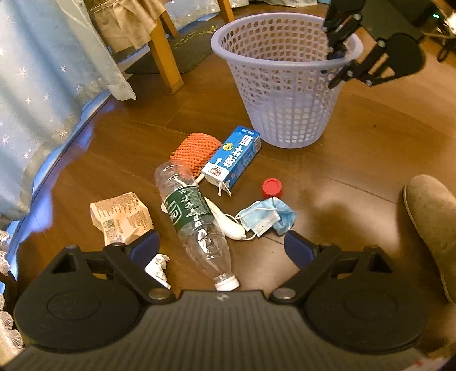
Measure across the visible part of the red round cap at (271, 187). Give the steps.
Actual size ≈ 3.3 cm
Edge pixels: (261, 188), (282, 187)
Size in pixels = √((282 − 261)² + (188 − 187)²) = 21 px
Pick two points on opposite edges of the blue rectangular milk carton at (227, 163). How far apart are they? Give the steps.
Actual size ≈ 12.4 cm
Edge pixels: (214, 185), (249, 129)
Size in pixels = √((249 − 214)² + (185 − 129)²) = 66 px
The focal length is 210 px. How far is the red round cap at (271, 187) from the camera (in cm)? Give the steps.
Distance from the camera = focal length × actual size / size in pixels = 210 × 3.3 / 21 = 33.0 cm
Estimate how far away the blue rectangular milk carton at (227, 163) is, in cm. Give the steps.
Distance from the camera = focal length × actual size / size in pixels = 210 × 12.4 / 66 = 39.5 cm
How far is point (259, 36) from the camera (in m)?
0.35
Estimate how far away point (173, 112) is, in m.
0.54
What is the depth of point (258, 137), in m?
0.38
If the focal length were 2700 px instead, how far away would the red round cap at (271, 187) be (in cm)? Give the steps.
Distance from the camera = focal length × actual size / size in pixels = 2700 × 3.3 / 21 = 424.3 cm
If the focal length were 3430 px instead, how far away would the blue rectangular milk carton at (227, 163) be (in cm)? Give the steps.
Distance from the camera = focal length × actual size / size in pixels = 3430 × 12.4 / 66 = 644.4 cm
